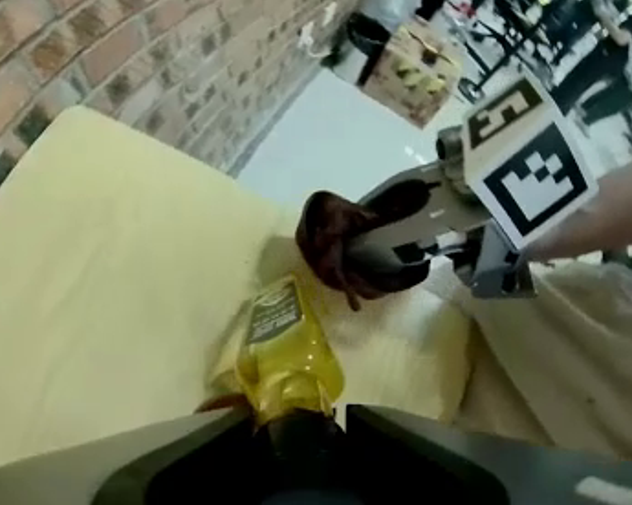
### Taking the spot at pixel [116, 297] as the reference, how far behind it is the spot at pixel [266, 138] in depth?
95.1 centimetres

### Need depth of the table located at [55, 295] from the camera.
20.6 centimetres

### Distance of the spot at pixel [237, 79] from the lens?
67.4 centimetres

### From the camera, how far is the spot at pixel [321, 286]?
28.4 centimetres

### Compute the norm of the vector from the spot at pixel [526, 99] to the table located at [55, 295].
40.4 centimetres

